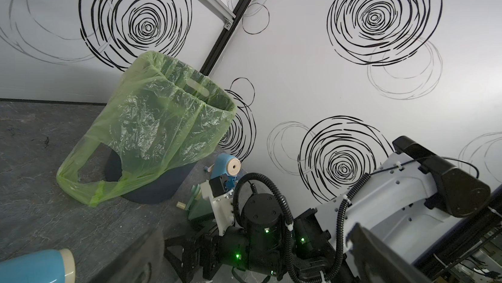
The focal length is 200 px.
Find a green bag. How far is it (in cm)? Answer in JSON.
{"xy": [163, 121], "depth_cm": 31.6}
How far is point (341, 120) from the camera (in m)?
0.712
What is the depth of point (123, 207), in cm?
38.4
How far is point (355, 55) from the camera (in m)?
0.692
